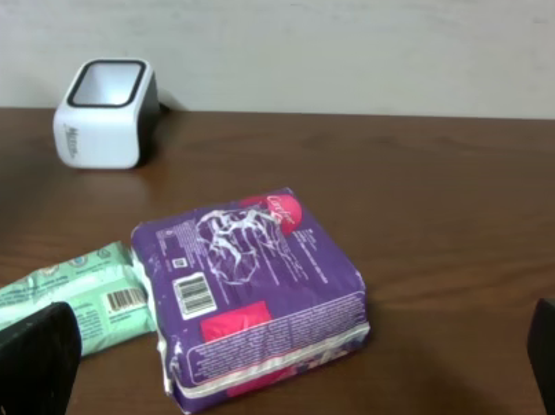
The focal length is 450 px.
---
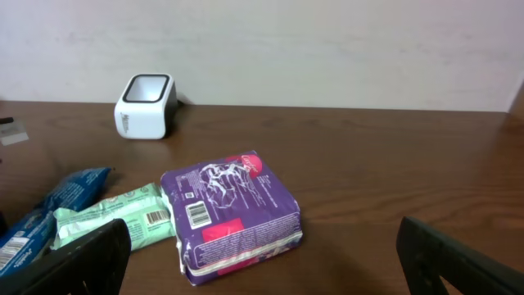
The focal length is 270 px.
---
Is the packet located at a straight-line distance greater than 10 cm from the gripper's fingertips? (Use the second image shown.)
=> Yep.
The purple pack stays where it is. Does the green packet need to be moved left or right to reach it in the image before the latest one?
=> Right.
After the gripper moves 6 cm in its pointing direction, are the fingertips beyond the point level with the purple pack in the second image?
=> Nope.
